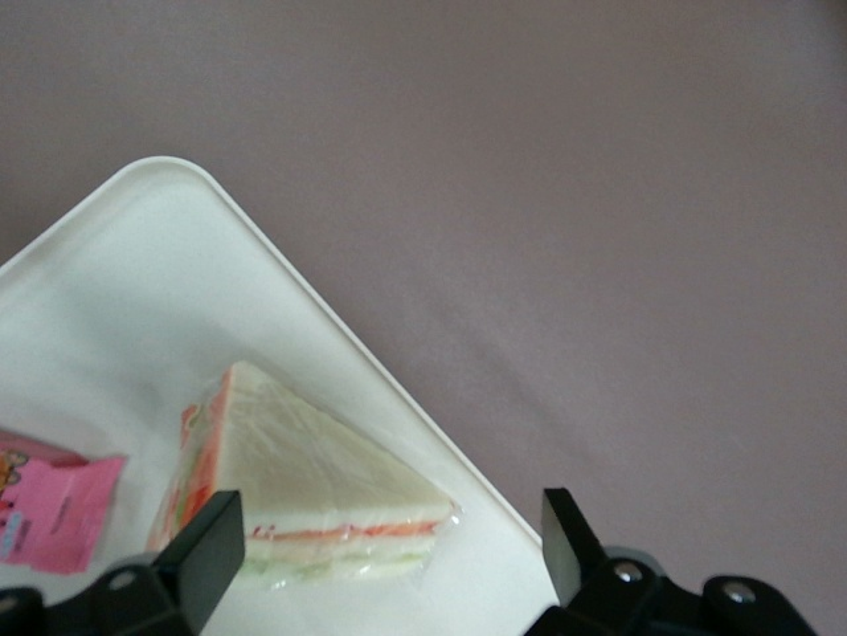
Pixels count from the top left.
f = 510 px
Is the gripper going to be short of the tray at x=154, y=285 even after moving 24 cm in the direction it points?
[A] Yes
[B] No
B
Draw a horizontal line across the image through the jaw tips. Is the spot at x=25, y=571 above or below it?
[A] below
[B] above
A
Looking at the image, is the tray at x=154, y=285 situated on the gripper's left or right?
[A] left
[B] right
A
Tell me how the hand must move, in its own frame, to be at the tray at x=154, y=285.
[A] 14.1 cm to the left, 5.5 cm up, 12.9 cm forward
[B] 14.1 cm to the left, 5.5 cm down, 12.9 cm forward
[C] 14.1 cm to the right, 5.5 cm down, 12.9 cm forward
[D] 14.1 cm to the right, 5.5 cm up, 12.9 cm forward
A
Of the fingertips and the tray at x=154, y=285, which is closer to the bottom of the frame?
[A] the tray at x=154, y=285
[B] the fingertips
B
